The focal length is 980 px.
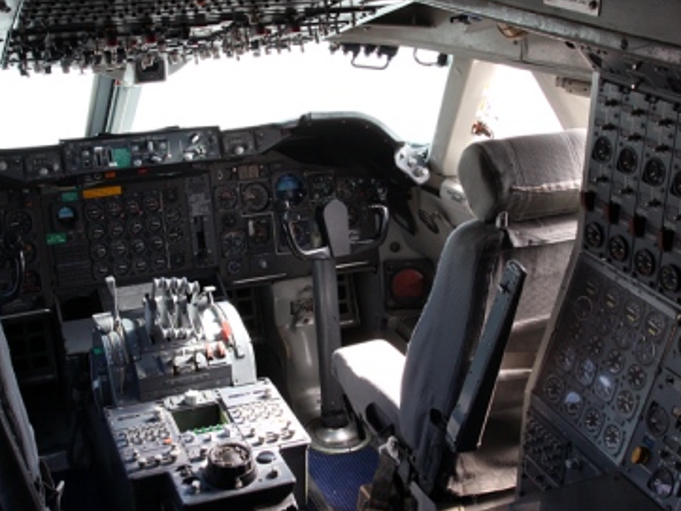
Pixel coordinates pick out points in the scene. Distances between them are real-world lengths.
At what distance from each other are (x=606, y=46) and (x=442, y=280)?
1.25 m

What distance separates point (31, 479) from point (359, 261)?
2.83 meters

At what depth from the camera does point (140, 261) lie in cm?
511

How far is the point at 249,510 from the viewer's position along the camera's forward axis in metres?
3.25

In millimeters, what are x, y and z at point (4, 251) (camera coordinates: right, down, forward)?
(-1689, -19, 4858)

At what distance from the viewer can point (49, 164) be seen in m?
4.72

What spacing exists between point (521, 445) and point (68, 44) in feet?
6.46

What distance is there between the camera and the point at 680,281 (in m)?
2.63

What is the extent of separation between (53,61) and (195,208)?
1.88m

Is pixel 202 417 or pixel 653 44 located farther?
pixel 202 417

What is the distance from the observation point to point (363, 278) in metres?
5.63

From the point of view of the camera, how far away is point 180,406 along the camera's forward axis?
3910 mm

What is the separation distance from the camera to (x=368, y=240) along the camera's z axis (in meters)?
5.22

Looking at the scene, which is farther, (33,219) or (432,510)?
(33,219)

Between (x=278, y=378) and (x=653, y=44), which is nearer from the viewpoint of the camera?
(x=653, y=44)

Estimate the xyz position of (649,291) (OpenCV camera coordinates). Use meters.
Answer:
(0.86, 0.10, 2.75)

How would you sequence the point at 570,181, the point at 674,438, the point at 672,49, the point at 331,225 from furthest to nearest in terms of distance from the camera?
the point at 331,225, the point at 570,181, the point at 674,438, the point at 672,49

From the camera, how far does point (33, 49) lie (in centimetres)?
314

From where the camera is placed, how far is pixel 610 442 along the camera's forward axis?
2.88m

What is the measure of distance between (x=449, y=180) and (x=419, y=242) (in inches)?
19.7

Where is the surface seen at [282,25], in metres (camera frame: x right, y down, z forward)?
(-0.20, -0.78, 3.31)

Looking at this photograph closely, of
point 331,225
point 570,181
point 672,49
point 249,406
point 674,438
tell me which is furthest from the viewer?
point 331,225

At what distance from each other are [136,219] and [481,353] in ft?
8.40
